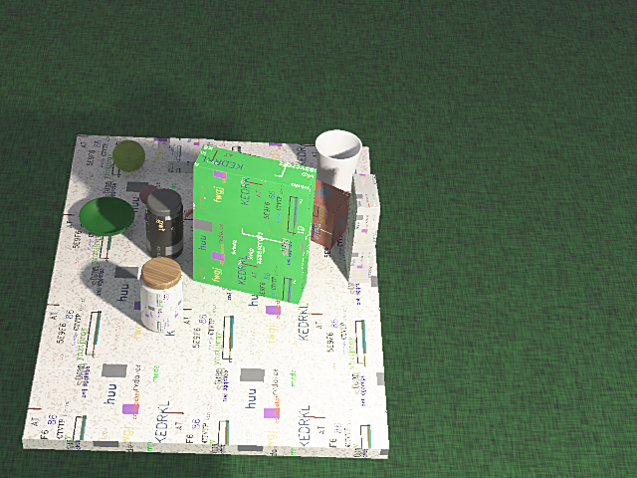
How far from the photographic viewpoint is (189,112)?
4086 mm

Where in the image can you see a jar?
(161,294)

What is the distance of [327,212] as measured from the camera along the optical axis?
2.413m

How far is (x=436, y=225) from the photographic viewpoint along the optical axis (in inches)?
149.16

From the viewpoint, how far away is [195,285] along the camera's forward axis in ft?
7.806

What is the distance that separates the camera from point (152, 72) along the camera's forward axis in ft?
13.845

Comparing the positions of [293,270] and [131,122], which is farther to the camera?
[131,122]

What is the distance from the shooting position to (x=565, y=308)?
3.585 m

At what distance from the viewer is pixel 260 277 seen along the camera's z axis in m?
2.337

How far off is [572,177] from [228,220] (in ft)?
6.441

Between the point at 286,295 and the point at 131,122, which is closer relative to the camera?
the point at 286,295

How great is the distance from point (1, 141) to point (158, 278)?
187.1 cm

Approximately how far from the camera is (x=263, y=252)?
229.3 centimetres

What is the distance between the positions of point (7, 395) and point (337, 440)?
1352 mm

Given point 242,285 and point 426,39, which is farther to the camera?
point 426,39

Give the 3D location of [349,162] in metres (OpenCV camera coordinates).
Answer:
(0.060, -0.146, 2.519)

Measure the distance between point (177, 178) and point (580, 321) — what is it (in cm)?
142.6

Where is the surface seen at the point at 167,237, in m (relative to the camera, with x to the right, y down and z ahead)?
(-0.273, -0.003, 2.370)
